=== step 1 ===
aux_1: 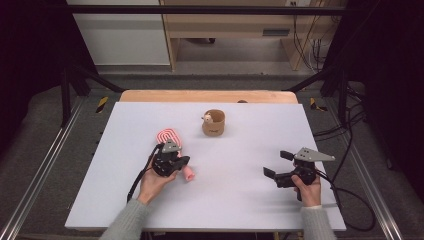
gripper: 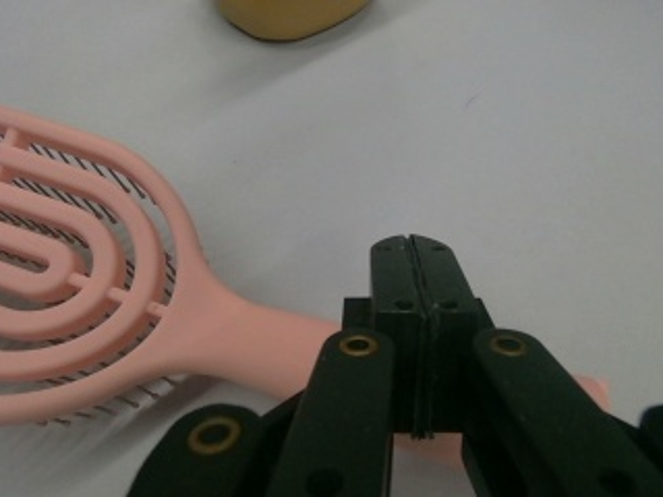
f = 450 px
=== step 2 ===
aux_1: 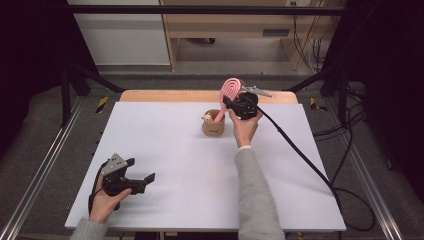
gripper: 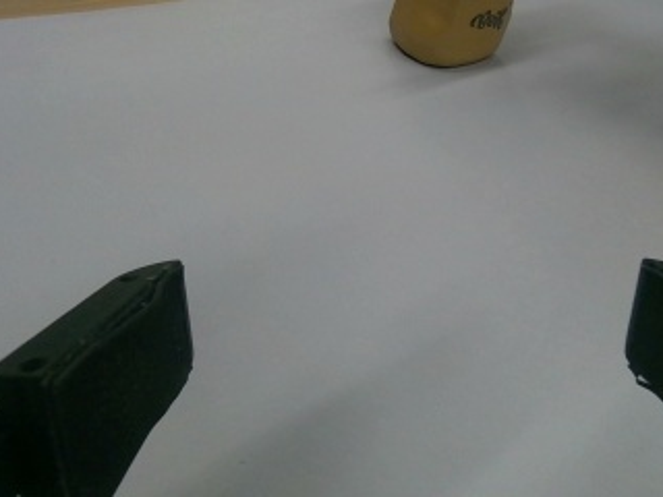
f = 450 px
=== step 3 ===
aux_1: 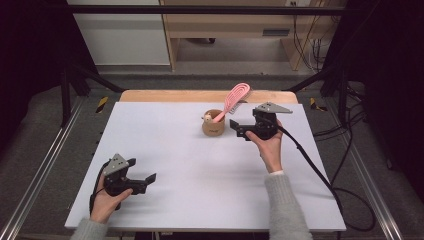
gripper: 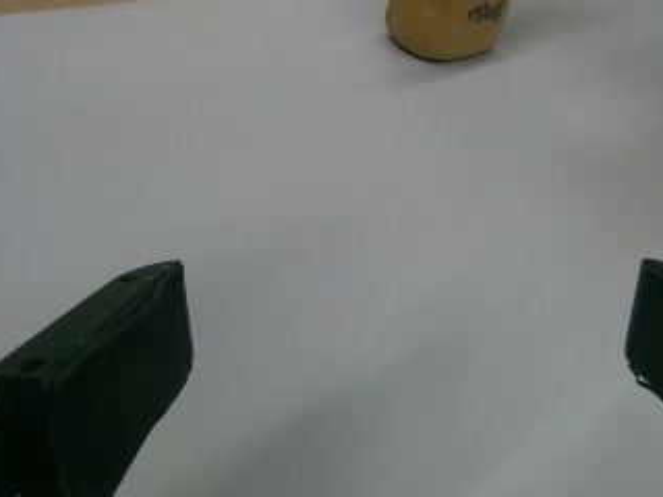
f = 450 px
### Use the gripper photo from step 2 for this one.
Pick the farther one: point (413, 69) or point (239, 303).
Point (413, 69)

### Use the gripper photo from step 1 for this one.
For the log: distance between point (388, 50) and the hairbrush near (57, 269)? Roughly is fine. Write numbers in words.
Six inches

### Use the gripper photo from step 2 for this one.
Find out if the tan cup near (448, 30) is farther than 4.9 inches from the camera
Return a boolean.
True

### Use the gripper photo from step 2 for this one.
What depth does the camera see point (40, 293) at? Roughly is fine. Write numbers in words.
Seven inches

